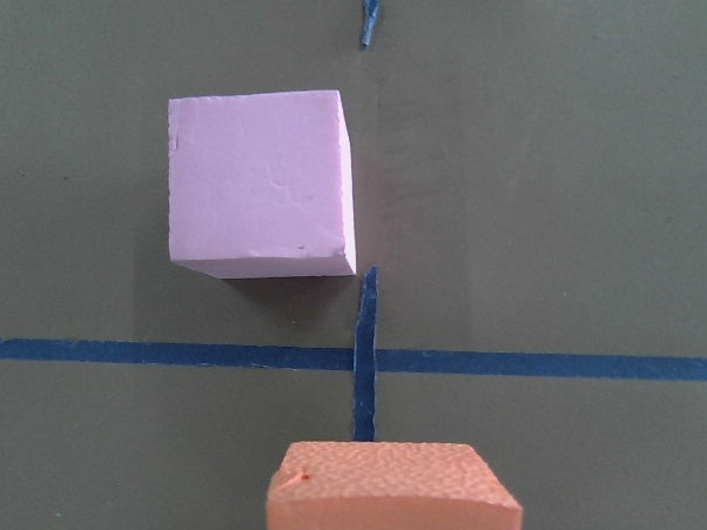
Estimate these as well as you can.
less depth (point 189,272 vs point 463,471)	point 463,471
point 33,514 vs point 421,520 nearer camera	point 421,520
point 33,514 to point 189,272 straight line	0.126 metres
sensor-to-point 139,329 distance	0.246 metres
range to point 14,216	0.256 metres
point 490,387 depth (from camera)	0.236 metres
